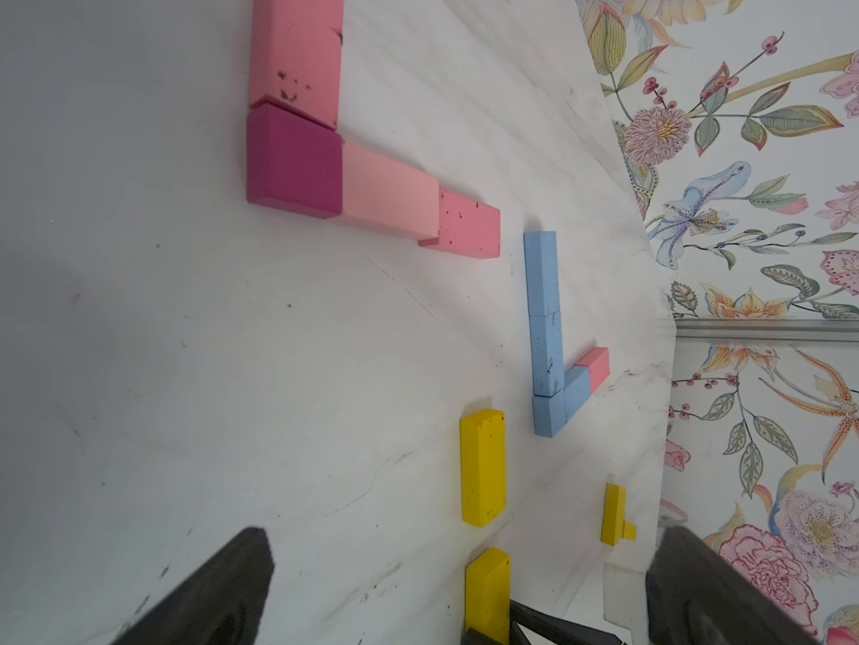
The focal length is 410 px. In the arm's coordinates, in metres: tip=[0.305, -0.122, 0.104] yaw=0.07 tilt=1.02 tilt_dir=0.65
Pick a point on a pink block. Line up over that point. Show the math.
Pink block: pixel (296, 45)
Spot straight below the gripper: (259, 471)
Gap right in the picture ≈ 0.003 m
Gap up in the picture ≈ 0.143 m
Picture right, in the arm's axes = (cos(yaw), sin(yaw)) = (cos(0.07), sin(0.07)) = (0.998, 0.070)
Picture up, in the arm's axes = (-sin(yaw), cos(yaw)) = (-0.070, 0.998)
Move = gap right × picture right + gap up × picture up = 0.003 × (0.998, 0.070) + 0.143 × (-0.070, 0.998) = (-0.007, 0.143) m
Goal = tip + move = (0.305, -0.122) + (-0.007, 0.143) = (0.298, 0.021) m
Distance to move = √((-0.007)² + 0.143²) = 0.143 m
Lined up already (within 0.02 m)? 0.143 ≥ 0.02, so no
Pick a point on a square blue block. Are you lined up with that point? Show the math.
Square blue block: pixel (550, 417)
Spot straight below the gripper: (259, 471)
Gap right in the picture ≈ 0.219 m
Gap up in the picture ≈ -0.016 m (measured in the arm's xy plane; from this camera angle, the point appears above the landing spot)
Picture right, in the arm's axes = (cos(yaw), sin(yaw)) = (cos(0.07), sin(0.07)) = (0.998, 0.070)
Picture up, in the arm's axes = (-sin(yaw), cos(yaw)) = (-0.070, 0.998)
Move = gap right × picture right + gap up × picture up = 0.219 × (0.998, 0.070) + (-0.016) × (-0.070, 0.998) = (0.220, -0.001) m
Goal = tip + move = (0.305, -0.122) + (0.220, -0.001) = (0.525, -0.123) m
Distance to move = √(0.220² + (-0.001)²) = 0.220 m
Lined up (within 0.02 m)? 0.220 ≥ 0.02, so no
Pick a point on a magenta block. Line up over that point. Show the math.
Magenta block: pixel (292, 147)
Spot straight below the gripper: (259, 471)
Gap right in the picture ≈ 0.002 m
Gap up in the picture ≈ 0.109 m
Picture right, in the arm's axes = (cos(yaw), sin(yaw)) = (cos(0.07), sin(0.07)) = (0.998, 0.070)
Picture up, in the arm's axes = (-sin(yaw), cos(yaw)) = (-0.070, 0.998)
Move = gap right × picture right + gap up × picture up = 0.002 × (0.998, 0.070) + 0.109 × (-0.070, 0.998) = (-0.006, 0.109) m
Goal = tip + move = (0.305, -0.122) + (-0.006, 0.109) = (0.299, -0.013) m
Distance to move = √((-0.006)² + 0.109²) = 0.109 m
Lined up already (within 0.02 m)? 0.109 ≥ 0.02, so no
